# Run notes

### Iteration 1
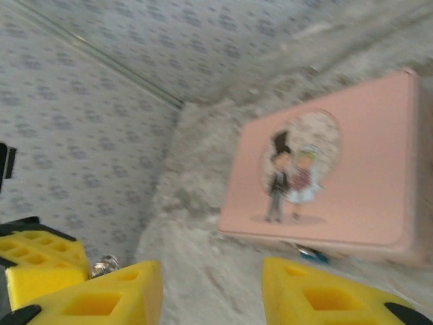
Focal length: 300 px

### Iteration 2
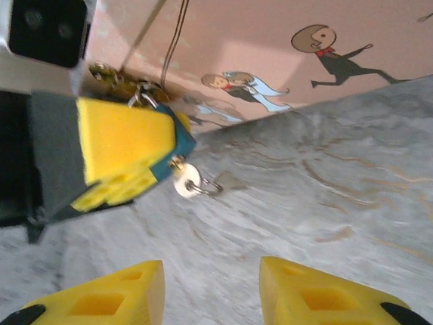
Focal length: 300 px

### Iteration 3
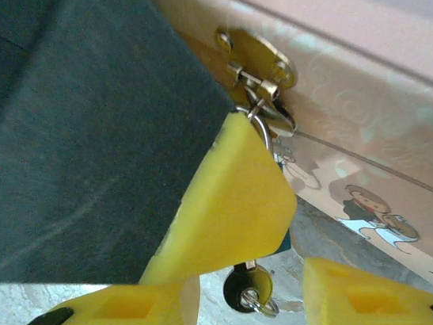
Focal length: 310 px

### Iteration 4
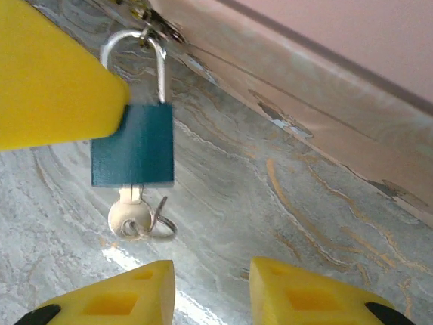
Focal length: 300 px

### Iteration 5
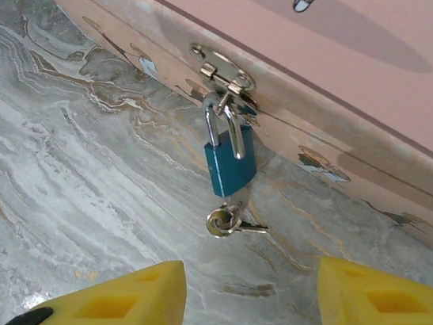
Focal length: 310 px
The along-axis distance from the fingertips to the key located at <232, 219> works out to 57 mm.
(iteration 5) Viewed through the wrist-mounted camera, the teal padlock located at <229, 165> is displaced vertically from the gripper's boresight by 10 mm up.
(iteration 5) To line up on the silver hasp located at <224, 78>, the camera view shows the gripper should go up.
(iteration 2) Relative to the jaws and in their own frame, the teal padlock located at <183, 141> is 12 mm left, 27 mm up and 47 mm forward.
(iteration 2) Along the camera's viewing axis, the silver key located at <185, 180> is 124 mm out.
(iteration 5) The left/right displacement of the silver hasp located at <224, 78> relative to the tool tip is 9 mm left.
